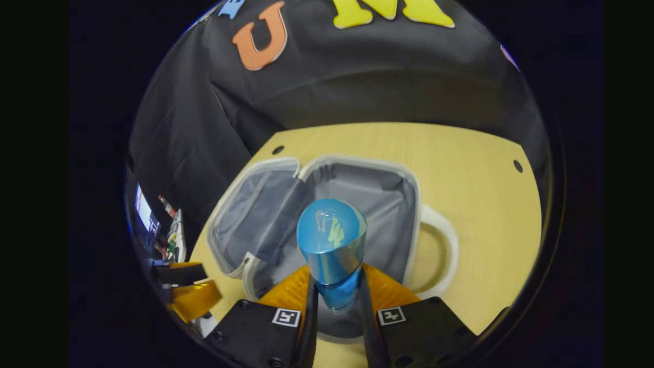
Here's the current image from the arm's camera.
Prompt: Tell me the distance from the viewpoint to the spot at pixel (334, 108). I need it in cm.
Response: 65.9

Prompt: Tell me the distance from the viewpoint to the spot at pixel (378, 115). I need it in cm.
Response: 62.8

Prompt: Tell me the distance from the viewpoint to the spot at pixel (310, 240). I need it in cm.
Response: 8.1

